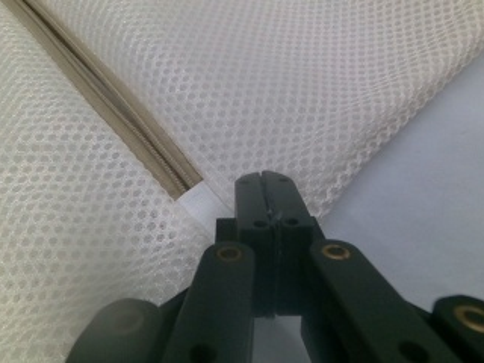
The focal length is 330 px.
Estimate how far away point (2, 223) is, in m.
0.093
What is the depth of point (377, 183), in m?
0.121
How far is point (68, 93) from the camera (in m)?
0.128
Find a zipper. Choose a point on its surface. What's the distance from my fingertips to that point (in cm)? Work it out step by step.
Where the fingertips would meet: at (258, 200), depth ≈ 11.2 cm
Zipper: at (109, 97), depth ≈ 13.0 cm
Forward = object depth − fingertip depth = 13.0 − 11.2 = 1.8 cm
Right of the fingertips ≈ -5.7 cm
Down from the fingertips ≈ -4.0 cm
Straight-line distance = √(forward² + right² + down²) = √(1.8² + (-5.7)² + (-4.0)²) = 7.2 cm
